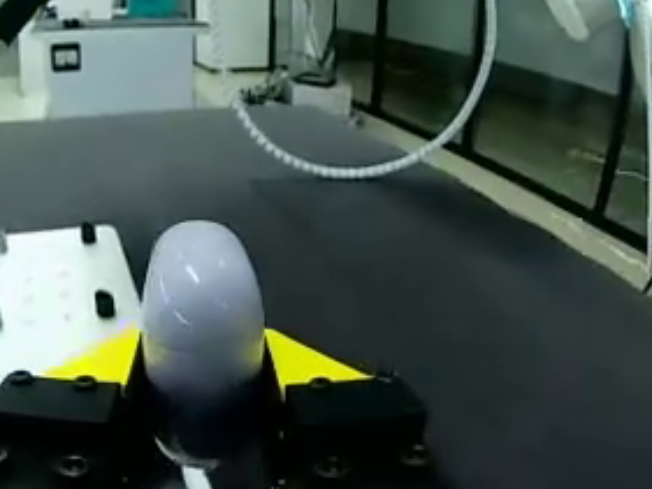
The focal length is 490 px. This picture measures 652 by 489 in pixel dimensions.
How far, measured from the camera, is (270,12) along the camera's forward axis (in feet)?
13.289

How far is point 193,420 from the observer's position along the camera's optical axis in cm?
9.6

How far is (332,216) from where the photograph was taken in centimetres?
38.4

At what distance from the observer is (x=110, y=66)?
2.057 meters

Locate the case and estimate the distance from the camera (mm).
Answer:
[200,286], 90 mm

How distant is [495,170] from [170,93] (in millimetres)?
1867

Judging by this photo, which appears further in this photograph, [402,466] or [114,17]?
[114,17]

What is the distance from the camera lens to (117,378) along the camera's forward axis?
0.290ft

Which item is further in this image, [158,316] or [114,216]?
[114,216]

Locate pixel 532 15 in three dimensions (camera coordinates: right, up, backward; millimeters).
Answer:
(1244, 1212, -2397)

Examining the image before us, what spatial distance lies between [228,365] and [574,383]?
0.688 feet

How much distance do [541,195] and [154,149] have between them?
2.409 metres

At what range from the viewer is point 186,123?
0.576 meters

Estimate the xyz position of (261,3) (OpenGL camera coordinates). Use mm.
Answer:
(-529, 2153, -3979)

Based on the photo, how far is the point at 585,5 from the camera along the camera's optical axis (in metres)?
0.520

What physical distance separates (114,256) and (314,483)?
0.248 meters

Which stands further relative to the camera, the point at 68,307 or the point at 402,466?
the point at 68,307

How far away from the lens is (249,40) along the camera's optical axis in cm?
409.3
